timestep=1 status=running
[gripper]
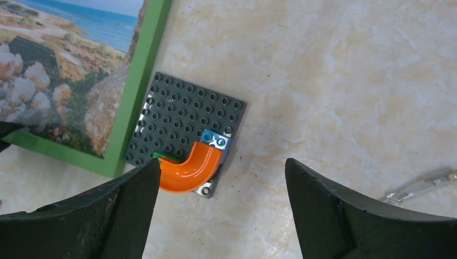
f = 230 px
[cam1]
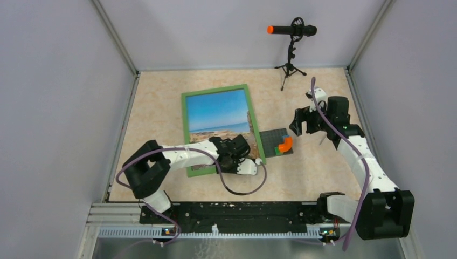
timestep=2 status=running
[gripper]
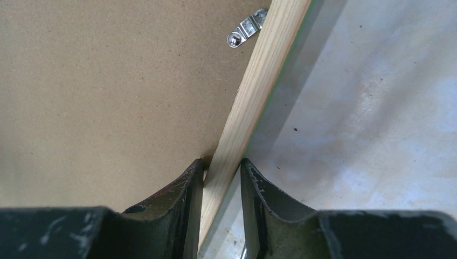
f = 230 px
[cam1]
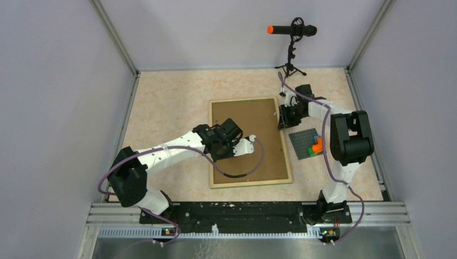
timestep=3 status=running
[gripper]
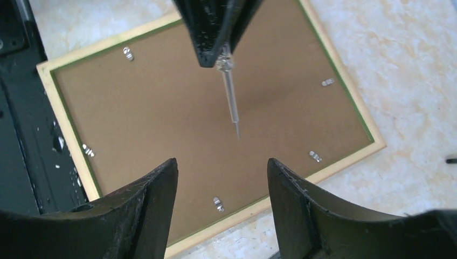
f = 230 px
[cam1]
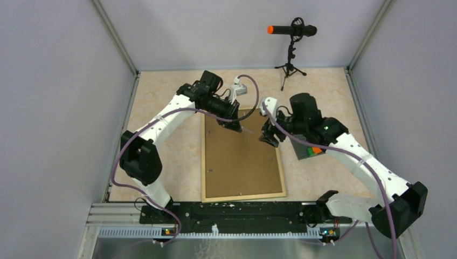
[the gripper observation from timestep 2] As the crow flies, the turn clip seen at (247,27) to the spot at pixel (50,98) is sixteen centimetres.
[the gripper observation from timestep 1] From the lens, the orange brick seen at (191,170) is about twenty-six centimetres away.
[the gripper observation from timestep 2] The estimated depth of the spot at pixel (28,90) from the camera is eighteen centimetres.
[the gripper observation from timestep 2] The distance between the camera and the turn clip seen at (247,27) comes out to eleven centimetres.
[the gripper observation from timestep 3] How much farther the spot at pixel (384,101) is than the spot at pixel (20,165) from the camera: six centimetres.
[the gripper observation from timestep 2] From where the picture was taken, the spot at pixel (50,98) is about eighteen centimetres away.
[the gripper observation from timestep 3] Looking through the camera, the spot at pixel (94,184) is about thirty-three centimetres away.
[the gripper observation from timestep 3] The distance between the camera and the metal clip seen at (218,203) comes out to thirty-four centimetres.
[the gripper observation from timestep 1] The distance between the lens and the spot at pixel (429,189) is twenty-five centimetres.
